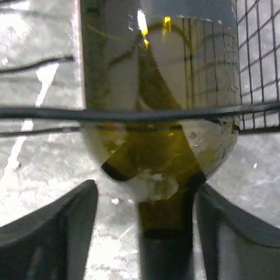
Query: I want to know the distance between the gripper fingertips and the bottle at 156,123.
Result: approx 5.3 centimetres
